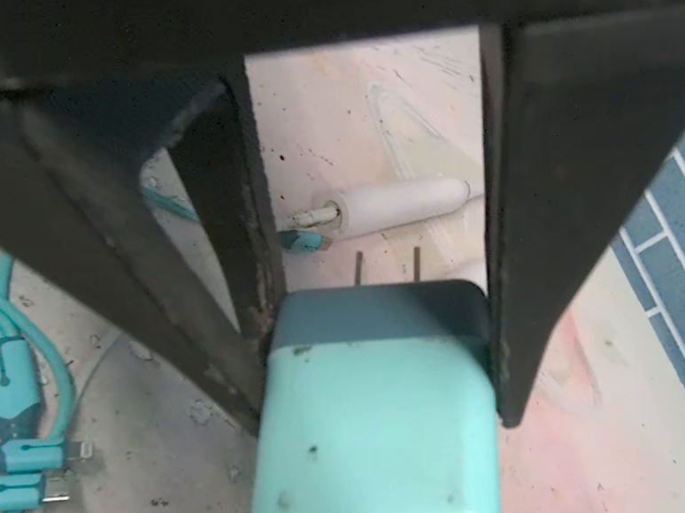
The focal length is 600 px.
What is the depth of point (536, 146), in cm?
6.2
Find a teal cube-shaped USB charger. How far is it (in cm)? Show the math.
Location: (379, 459)
Edges: (259, 433), (496, 424)
Apparent size = √((496 - 259)² + (433 - 424)²) = 237 px
Actual size ≈ 3.9 cm
Distance = focal length · actual size / apparent size = 600 · 3.9 / 237 = 9.9 cm
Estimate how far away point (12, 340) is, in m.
0.185
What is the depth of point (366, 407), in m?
0.100
